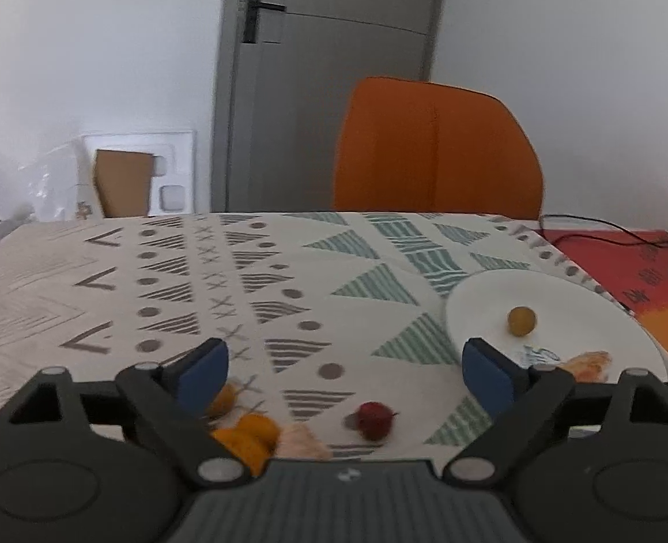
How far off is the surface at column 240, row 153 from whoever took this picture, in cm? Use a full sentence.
In camera coordinates, the surface at column 240, row 153 has a depth of 162.1 centimetres.

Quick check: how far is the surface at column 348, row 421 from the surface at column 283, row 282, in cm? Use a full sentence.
distance from the surface at column 348, row 421 to the surface at column 283, row 282 is roughly 15.9 centimetres

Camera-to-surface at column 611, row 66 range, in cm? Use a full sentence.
The surface at column 611, row 66 is at a depth of 82.9 centimetres.

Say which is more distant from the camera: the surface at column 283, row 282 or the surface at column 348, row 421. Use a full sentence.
Out of the surface at column 283, row 282 and the surface at column 348, row 421, the one further from the camera is the surface at column 283, row 282.

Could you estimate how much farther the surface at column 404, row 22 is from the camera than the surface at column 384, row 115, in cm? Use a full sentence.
The surface at column 404, row 22 is farther from the camera than the surface at column 384, row 115 by 77.8 centimetres.

